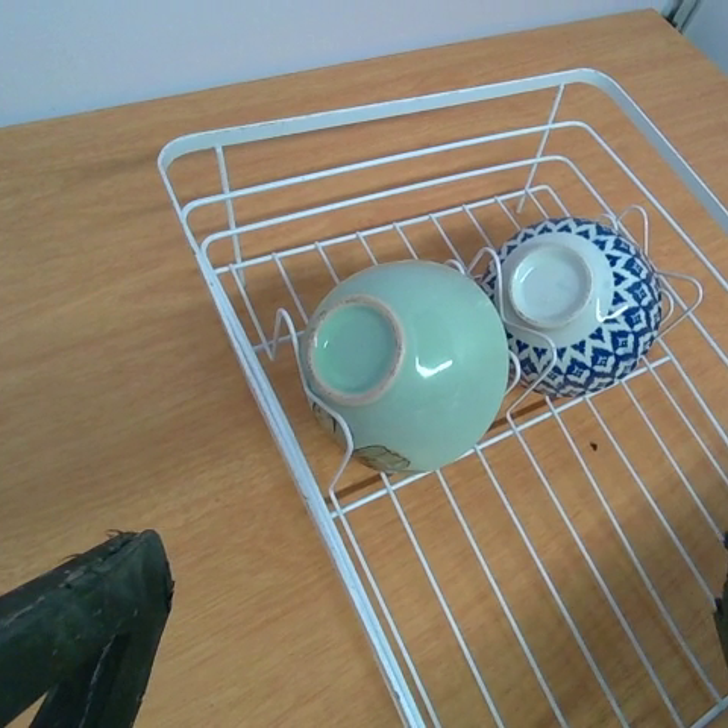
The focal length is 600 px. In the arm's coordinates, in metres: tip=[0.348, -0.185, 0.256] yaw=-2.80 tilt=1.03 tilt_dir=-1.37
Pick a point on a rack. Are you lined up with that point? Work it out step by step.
Rack: pixel (533, 583)
Going straight down, the gripper lands at: (330, 677)
Offset right in the picture ≈ 0.111 m
Offset up in the picture ≈ 0.052 m
Picture right, in the arm's axes = (cos(yaw), sin(yaw)) = (cos(-2.80), sin(-2.80)) = (-0.942, -0.335)
Picture up, in the arm's axes = (-sin(yaw), cos(yaw)) = (0.335, -0.942)
Move = offset right × picture right + offset up × picture up = 0.111 × (-0.942, -0.335) + 0.052 × (0.335, -0.942) = (-0.087, -0.086) m
Goal = tip + move = (0.348, -0.185) + (-0.087, -0.086) = (0.261, -0.271) m
Distance to move = √((-0.087)² + (-0.086)²) = 0.122 m
Lined up (within 0.02 m)? 0.122 ≥ 0.02, so no
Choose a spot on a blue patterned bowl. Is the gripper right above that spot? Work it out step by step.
Blue patterned bowl: pixel (583, 291)
Going straight down, the gripper lands at: (330, 677)
Offset right in the picture ≈ 0.112 m
Offset up in the picture ≈ 0.187 m
Picture right, in the arm's axes = (cos(yaw), sin(yaw)) = (cos(-2.80), sin(-2.80)) = (-0.942, -0.335)
Picture up, in the arm's axes = (-sin(yaw), cos(yaw)) = (0.335, -0.942)
Move = offset right × picture right + offset up × picture up = 0.112 × (-0.942, -0.335) + 0.187 × (0.335, -0.942) = (-0.043, -0.214) m
Goal = tip + move = (0.348, -0.185) + (-0.043, -0.214) = (0.305, -0.399) m
Distance to move = √((-0.043)² + (-0.214)²) = 0.218 m
Lined up (within 0.02 m)? 0.218 ≥ 0.02, so no
